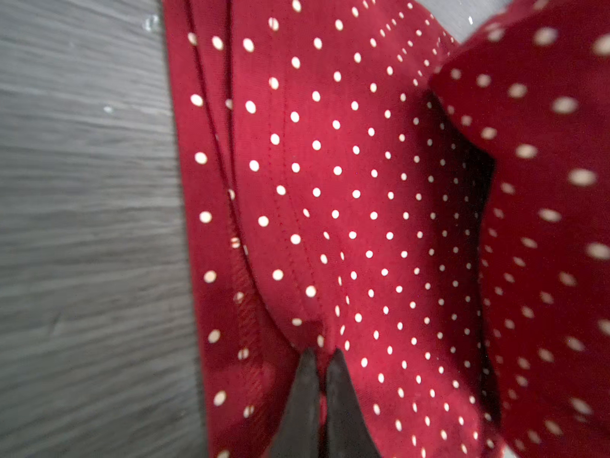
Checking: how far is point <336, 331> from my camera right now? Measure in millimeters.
Around 91 mm.
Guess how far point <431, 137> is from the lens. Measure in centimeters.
Around 12.6 cm.
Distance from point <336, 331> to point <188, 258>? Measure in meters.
Approximately 0.054 m.
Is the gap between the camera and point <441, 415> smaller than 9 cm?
no
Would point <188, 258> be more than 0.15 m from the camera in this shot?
no
